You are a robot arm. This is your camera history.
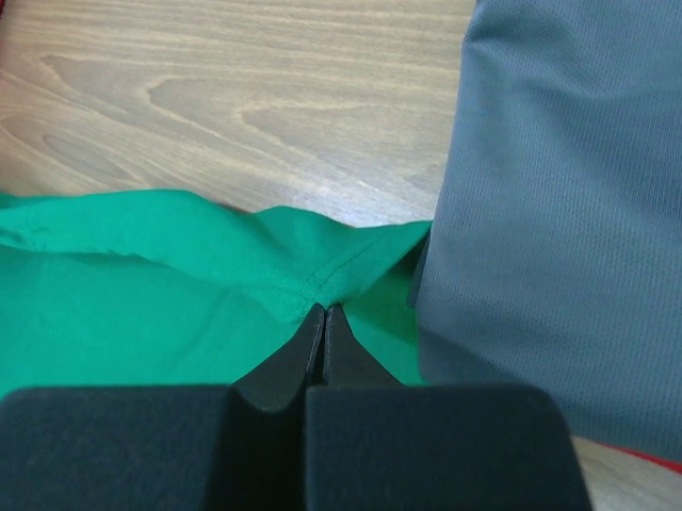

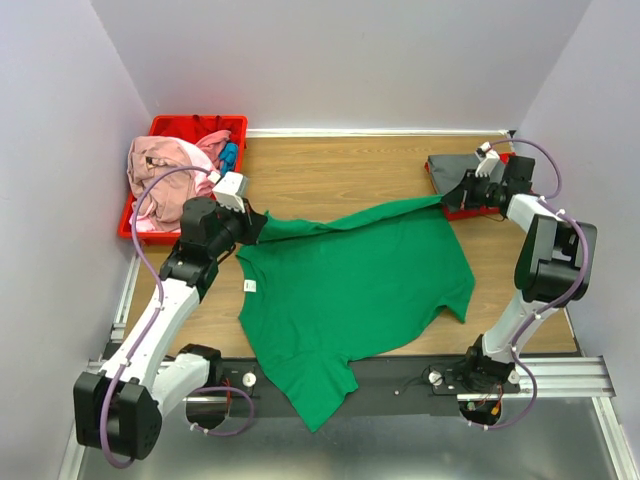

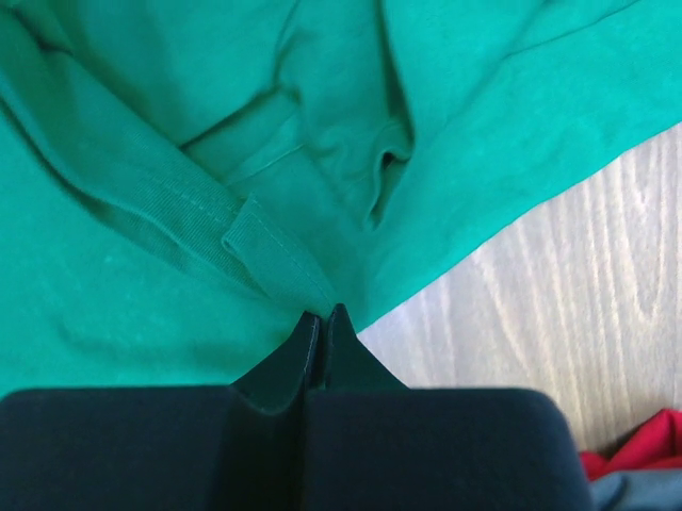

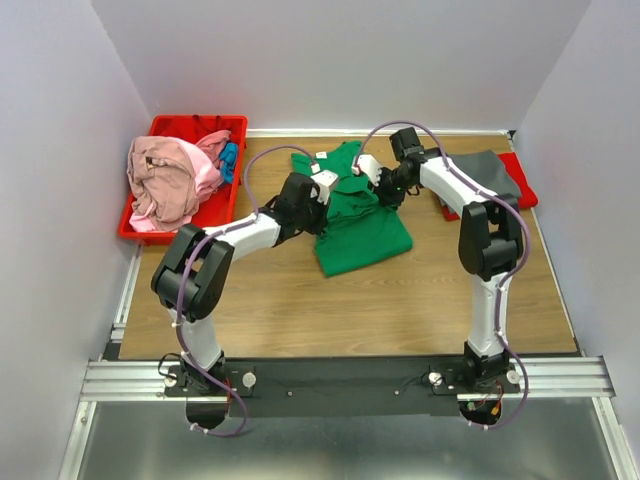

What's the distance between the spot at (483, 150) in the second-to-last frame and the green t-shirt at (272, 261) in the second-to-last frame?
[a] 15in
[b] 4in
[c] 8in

b

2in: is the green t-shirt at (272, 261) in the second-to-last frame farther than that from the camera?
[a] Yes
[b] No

a

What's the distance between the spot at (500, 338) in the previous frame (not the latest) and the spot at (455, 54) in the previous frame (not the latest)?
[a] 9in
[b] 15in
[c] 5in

c

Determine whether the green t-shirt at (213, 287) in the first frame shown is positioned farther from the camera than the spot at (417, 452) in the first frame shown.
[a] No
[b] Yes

b

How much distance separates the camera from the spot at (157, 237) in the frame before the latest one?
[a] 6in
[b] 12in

a

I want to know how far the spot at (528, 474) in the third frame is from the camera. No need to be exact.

1in

